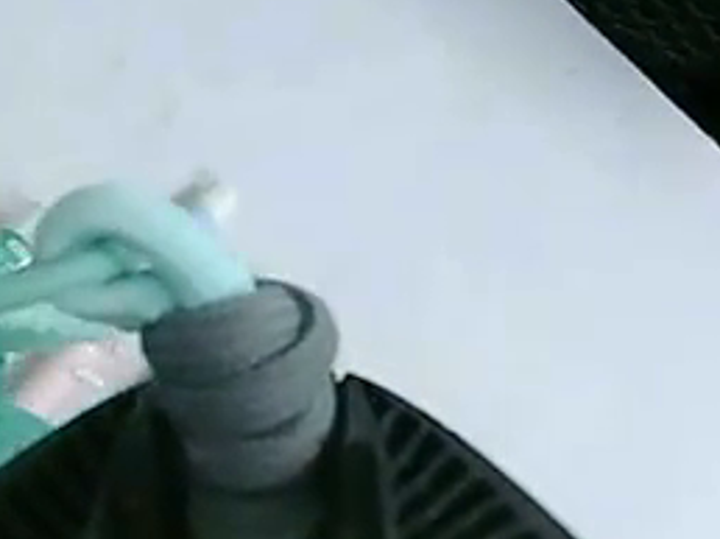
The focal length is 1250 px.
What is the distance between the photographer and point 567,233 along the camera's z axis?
468 millimetres

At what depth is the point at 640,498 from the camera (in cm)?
45.2

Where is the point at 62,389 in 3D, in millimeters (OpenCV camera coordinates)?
(-84, 34, 356)

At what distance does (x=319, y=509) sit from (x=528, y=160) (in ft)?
1.15

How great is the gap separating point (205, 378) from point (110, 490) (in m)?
0.01

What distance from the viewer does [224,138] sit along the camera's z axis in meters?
0.41

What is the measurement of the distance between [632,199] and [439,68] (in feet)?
0.31

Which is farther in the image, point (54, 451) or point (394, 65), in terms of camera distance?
point (394, 65)

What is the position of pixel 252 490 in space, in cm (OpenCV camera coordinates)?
(-1.1, 2.2, 12.8)

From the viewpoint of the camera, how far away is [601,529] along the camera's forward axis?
0.44 m

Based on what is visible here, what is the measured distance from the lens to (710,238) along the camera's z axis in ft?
1.66

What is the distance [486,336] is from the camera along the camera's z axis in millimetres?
436

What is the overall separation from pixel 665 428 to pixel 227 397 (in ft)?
1.20

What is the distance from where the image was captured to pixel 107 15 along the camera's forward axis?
1.315 feet

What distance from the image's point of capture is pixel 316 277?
1.341ft

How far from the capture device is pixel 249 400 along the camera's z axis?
0.409ft

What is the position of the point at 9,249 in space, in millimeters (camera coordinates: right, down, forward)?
(-101, -6, 358)

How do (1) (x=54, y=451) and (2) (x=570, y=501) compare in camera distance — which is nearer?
(1) (x=54, y=451)

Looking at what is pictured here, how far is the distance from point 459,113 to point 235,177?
3.88 inches

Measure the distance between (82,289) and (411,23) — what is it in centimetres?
34.6
